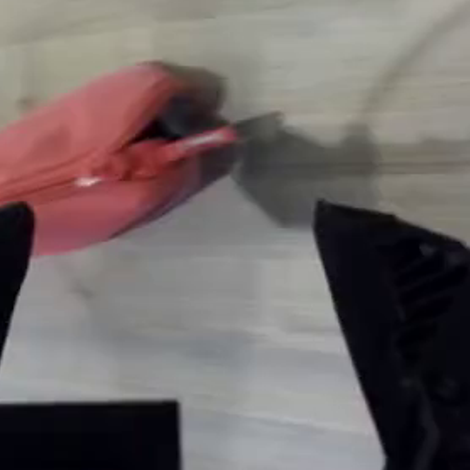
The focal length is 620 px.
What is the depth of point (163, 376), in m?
0.394
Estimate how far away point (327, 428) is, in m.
0.352
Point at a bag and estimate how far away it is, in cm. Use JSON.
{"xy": [88, 161], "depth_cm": 29.4}
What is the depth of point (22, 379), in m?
0.447
